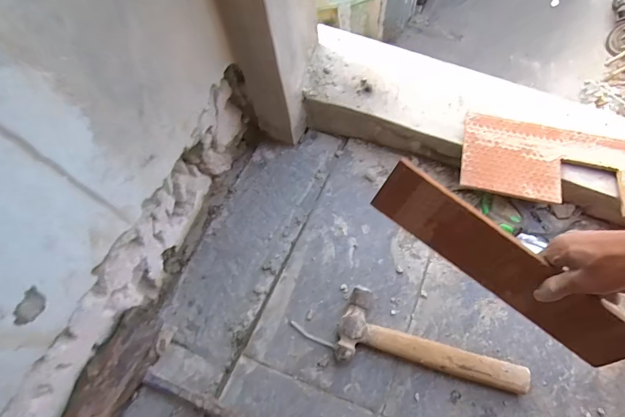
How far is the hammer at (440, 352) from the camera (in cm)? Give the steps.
Opposite edges: (337, 332), (529, 368)
Physical span across the view ≈ 26.2 cm
Apparent span = √((529 − 337)² + (368 − 332)²) = 195 px
Focal length ≈ 360 px
Depth = focal length × physical span ÷ apparent span = 360 × 26.2 ÷ 195 = 48.4 cm
